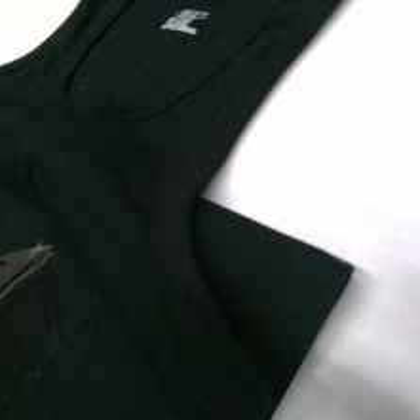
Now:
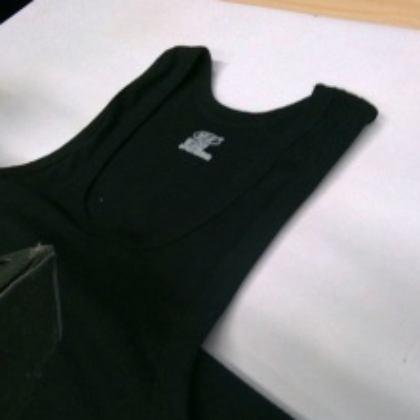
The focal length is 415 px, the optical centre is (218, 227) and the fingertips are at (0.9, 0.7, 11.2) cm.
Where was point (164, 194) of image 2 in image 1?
[149, 71]
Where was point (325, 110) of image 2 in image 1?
out of view
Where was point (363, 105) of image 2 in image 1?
out of view
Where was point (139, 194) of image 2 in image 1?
[123, 75]
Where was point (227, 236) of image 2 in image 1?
[220, 95]
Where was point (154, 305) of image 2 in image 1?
[147, 165]
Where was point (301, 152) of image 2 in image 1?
[293, 6]
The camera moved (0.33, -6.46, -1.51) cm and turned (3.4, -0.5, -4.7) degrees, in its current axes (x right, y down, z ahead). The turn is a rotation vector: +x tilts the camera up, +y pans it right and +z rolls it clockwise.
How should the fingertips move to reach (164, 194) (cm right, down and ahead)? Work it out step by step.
Same point in image 1: (149, 71)
Lens distortion: small
Without the rotation = (149, 71) rotated by (-3.4, 0.5, 4.7) degrees = (166, 94)
Disparity in y = 94 − 194 = -100 px
Pixels from centre = 94 − 227 = -133 px
Depth = (focal length × move down − pixels from centre × move ahead) / disparity = (415 × (-6.46) − (-133) × (-1.51)) / (-100) = (-2680.9 − 200.83) / (-100) = -2881.73 / (-100) = 28.8 cm
Right of the camera = (x − centre x) × depth / focal length = (164 − 218) × 28.8 / 415 = -3.7 cm
Down from the camera = (y − centre y) × depth / focal length = (194 − 227) × 28.8 / 415 = -2.3 cm
Offset = (right, down, depth) − fingertips = (-3.7, -2.3, 28.8) − (0.9, 0.7, 11.2) = (-4.6, -3.0, 17.6) cm
If I closed now, would that point be between the fingertips? no
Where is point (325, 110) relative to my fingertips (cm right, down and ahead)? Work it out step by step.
Same point in image 1: out of view, so can't triangulate
Estimated depth ≈ 28.8 cm
Right of the camera = (x − centre x) × depth / focal length = (325 − 218) × 28.8 / 415 = 7.4 cm
Down from the camera = (y − centre y) × depth / focal length = (110 − 227) × 28.8 / 415 = -8.1 cm
Offset = (right, down, depth) − fingertips = (7.4, -8.1, 28.8) − (0.9, 0.7, 11.2) = (6.5, -8.8, 17.6) cm
If I closed now, would that point be between the fingertips? no
